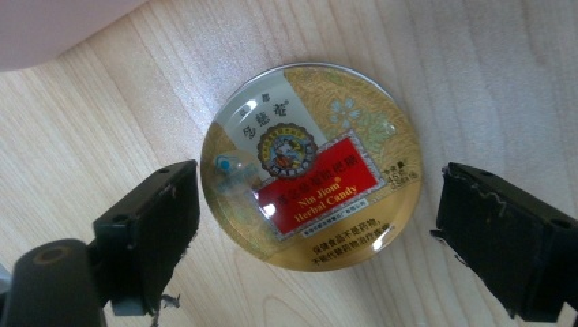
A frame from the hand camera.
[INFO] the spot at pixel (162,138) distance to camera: 11.9 cm
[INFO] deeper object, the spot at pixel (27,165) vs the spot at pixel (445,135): The spot at pixel (27,165)
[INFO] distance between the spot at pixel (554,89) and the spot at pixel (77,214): 19.8 cm
